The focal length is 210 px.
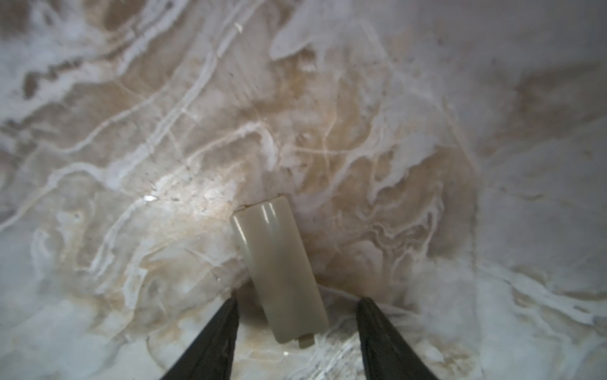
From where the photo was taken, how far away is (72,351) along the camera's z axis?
10.4cm

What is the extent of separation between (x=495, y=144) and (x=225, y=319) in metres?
0.115

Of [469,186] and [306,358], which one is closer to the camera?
[469,186]

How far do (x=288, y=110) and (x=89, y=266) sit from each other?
4.06 inches

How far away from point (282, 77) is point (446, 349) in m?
0.137

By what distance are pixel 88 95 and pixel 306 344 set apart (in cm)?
12.2

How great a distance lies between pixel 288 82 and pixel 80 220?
0.096 metres

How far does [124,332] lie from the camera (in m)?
0.101

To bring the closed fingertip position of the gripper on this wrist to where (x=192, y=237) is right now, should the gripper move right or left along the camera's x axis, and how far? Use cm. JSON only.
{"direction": "left", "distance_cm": 4.2}

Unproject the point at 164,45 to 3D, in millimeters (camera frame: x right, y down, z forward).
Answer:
(-43, -42, 68)

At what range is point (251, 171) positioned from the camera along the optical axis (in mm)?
79

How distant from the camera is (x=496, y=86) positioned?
7.2 cm

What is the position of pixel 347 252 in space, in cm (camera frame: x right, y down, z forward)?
(2.0, 2.5, 8.9)

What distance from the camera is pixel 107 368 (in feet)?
0.351

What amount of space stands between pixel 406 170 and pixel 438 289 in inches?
2.16

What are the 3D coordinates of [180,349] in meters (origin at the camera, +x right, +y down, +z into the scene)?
(-0.057, 0.073, 0.104)

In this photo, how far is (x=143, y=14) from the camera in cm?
6.6

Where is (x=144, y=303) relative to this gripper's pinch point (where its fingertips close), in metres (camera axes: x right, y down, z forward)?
(-0.068, -0.002, 0.002)

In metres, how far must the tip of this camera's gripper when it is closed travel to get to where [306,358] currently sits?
0.031

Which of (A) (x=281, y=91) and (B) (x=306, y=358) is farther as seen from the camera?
(B) (x=306, y=358)

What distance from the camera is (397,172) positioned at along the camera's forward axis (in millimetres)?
80

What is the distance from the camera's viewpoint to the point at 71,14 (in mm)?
66

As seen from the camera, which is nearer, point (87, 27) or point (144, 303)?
point (87, 27)

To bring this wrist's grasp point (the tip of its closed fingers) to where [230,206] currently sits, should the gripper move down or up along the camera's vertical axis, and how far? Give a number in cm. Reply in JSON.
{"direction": "up", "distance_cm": 4.4}

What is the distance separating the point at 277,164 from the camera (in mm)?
79
